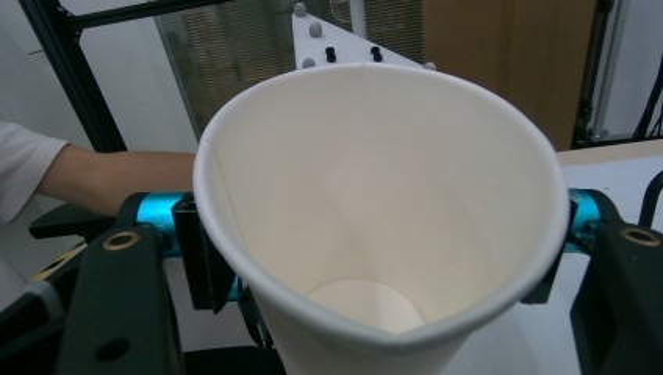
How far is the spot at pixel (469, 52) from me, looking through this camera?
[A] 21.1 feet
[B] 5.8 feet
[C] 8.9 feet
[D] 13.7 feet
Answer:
B
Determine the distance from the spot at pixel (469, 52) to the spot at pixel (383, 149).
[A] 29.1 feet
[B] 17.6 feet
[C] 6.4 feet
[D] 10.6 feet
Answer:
C
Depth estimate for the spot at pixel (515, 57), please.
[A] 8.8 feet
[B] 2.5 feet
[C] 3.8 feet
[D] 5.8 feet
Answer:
D
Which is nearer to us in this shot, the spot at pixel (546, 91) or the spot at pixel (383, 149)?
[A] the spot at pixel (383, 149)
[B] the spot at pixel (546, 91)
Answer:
A
